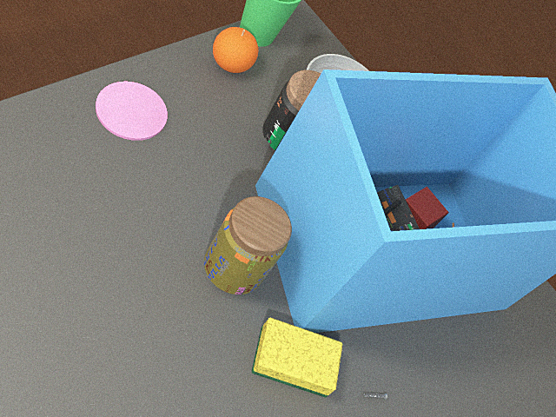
- Camera distance of the jar near 248,245? [mm] Roughly is fine.
- 778 millimeters
- Camera distance of pixel 410,162? [mm] Roughly is fine.
- 981 millimeters
- Camera distance of the coaster near 131,110? [mm] Roughly is fine.
- 942 millimeters
- Camera distance of pixel 407,202? [mm] Roughly is fine.
- 965 millimeters
- Camera distance of pixel 393,260? [mm] Roughly is fine.
- 735 millimeters
- Camera distance of pixel 421,297? [mm] Roughly is fine.
- 858 millimeters
- need distance pixel 219,2 to the coaster near 131,110
[mm] Roughly is fine.
- 1644 millimeters
- What depth does the camera see the sponge near 297,358 at? [mm] Roughly is fine.
- 817 millimeters
